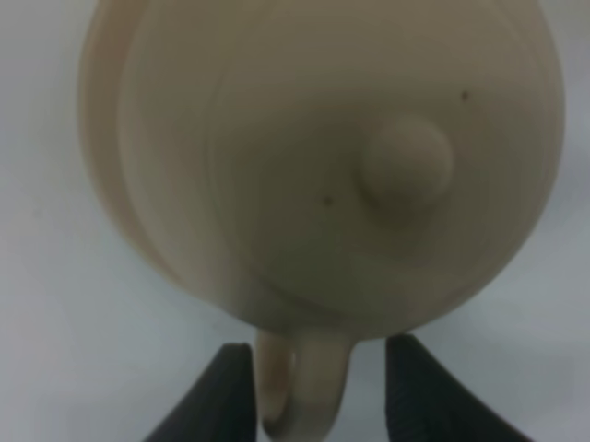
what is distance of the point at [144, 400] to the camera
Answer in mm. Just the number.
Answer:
156
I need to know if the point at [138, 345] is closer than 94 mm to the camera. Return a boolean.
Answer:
false
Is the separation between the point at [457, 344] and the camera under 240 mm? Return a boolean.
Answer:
true
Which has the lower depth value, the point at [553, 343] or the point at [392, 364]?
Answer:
point at [392, 364]
